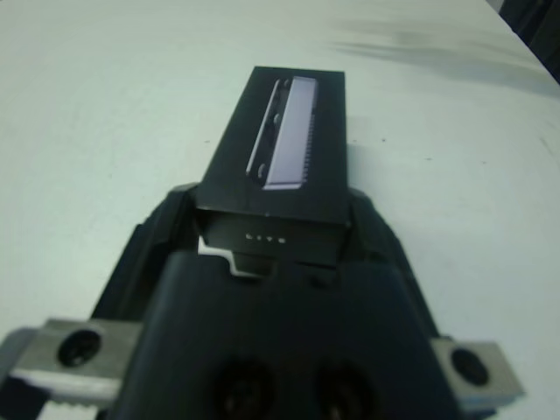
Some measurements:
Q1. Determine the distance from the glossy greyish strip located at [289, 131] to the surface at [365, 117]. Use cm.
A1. That's roughly 11.4 cm.

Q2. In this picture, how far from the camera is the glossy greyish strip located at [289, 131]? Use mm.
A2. The glossy greyish strip located at [289, 131] sits about 115 mm away.

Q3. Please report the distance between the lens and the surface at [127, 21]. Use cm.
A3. That's 28.6 cm.

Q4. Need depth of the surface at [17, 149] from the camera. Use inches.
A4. The surface at [17, 149] sits about 6.6 in away.

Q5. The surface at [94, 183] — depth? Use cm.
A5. Its depth is about 15.9 cm.

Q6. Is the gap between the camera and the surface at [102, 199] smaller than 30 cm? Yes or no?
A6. yes

